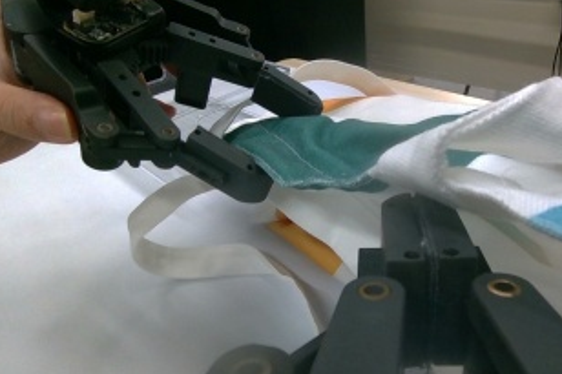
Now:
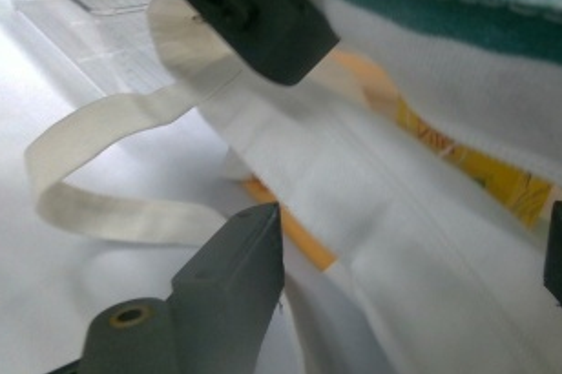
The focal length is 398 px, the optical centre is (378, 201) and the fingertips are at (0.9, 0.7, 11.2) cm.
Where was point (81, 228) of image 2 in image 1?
[162, 272]
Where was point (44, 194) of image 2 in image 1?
[137, 246]
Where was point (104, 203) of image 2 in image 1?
[174, 253]
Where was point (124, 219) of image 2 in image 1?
[188, 262]
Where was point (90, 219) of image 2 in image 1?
[166, 265]
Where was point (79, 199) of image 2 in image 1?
[158, 251]
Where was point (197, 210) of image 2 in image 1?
[239, 248]
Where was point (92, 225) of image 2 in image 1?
[168, 269]
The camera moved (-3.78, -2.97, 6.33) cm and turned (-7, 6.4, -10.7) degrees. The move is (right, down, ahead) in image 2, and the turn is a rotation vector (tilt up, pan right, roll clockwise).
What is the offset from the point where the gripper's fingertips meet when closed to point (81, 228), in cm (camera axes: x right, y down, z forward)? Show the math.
In image 1: (162, 272)
Lens distortion: small
With the camera's turn undone = (162, 272) rotated by (7, -6.4, 10.7) degrees = (97, 178)
Shift in y = 178 - 228 = -50 px
Pixels from centre = 178 - 201 = -23 px
Depth = (focal length × move down - pixels from centre × move ahead) / shift = (398 × (-2.97) - (-23) × 6.33) / (-50) = (-1182.06 - (-145.59)) / (-50) = -1036.47 / (-50) = 20.7 cm
Right of the camera ≈ -15.7 cm
Down from the camera ≈ 1.4 cm
From the fingertips = (right, down, depth) - fingertips = (-15.7, 1.4, 20.7) - (0.9, 0.7, 11.2) = (-16.6, 0.7, 9.5) cm
Between the fingers? no
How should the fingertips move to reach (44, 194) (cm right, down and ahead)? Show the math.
In image 1: (137, 246)
Lens distortion: small
With the camera's turn undone = (137, 246) rotated by (7, -6.4, 10.7) degrees = (72, 146)
Shift in y = 146 - 194 = -48 px
Pixels from centre = 146 - 201 = -55 px
Depth = (focal length × move down - pixels from centre × move ahead) / shift = (398 × (-2.97) - (-55) × 6.33) / (-48) = (-1182.06 - (-348.15)) / (-48) = -833.91 / (-48) = 17.4 cm
Right of the camera ≈ -14.8 cm
Down from the camera ≈ -0.3 cm
From the fingertips = (right, down, depth) - fingertips = (-14.8, -0.3, 17.4) - (0.9, 0.7, 11.2) = (-15.7, -1.0, 6.2) cm
Between the fingers? no
